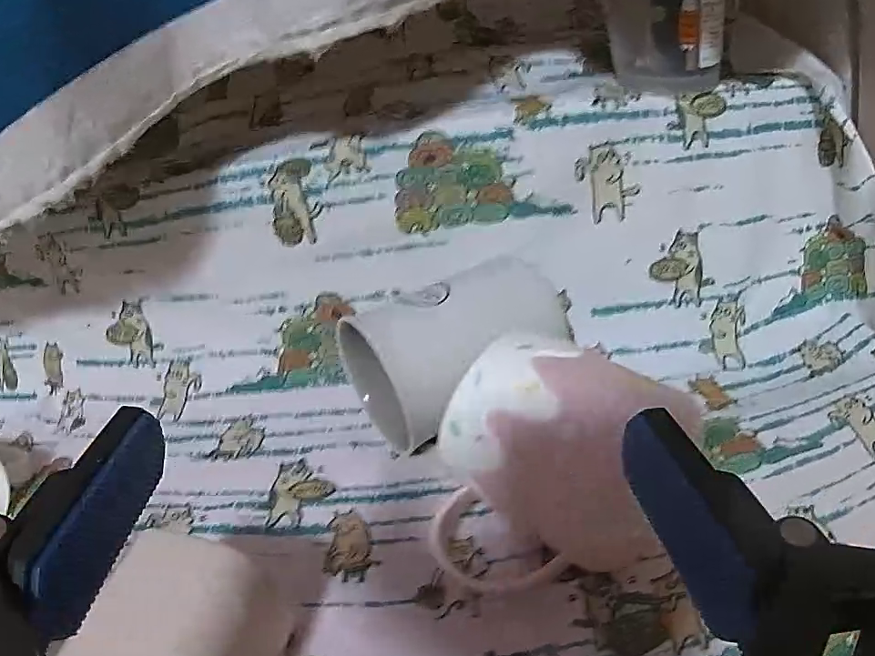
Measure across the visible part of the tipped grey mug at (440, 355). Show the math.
Actual size ≈ 13.5 cm
Endpoints: (359, 396), (562, 295)
Apparent size = sqrt((562 - 359)^2 + (396 - 295)^2) = 227 px
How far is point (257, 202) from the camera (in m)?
0.347
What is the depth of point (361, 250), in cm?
35.6
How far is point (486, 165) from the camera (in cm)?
33.2
